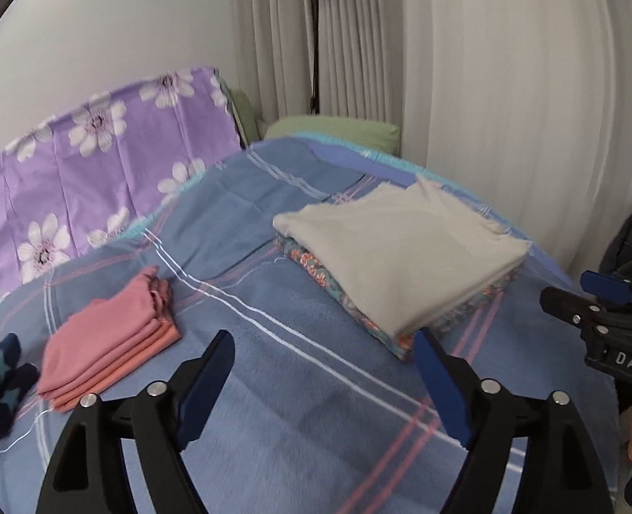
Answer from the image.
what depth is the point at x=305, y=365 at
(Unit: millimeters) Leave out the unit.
202
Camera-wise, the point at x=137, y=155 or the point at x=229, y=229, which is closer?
point at x=229, y=229
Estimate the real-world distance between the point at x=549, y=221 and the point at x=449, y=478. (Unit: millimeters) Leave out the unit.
819
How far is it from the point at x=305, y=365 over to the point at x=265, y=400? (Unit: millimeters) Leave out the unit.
42
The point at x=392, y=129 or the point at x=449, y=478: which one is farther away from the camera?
point at x=392, y=129
